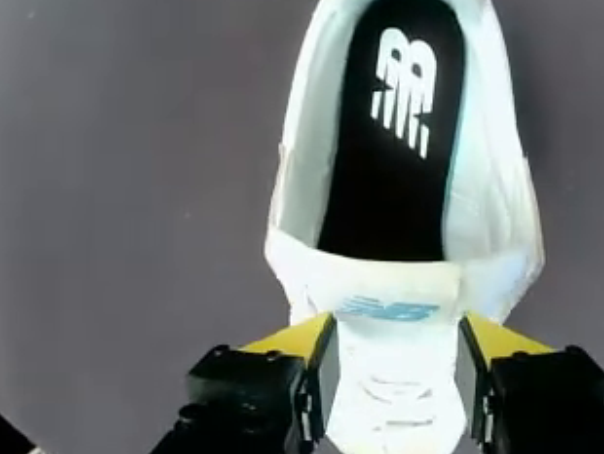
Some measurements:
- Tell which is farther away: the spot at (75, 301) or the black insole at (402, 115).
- the spot at (75, 301)
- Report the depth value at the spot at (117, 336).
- 12.4 inches
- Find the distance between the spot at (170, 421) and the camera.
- 12.7 inches
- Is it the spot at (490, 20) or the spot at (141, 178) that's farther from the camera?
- the spot at (141, 178)
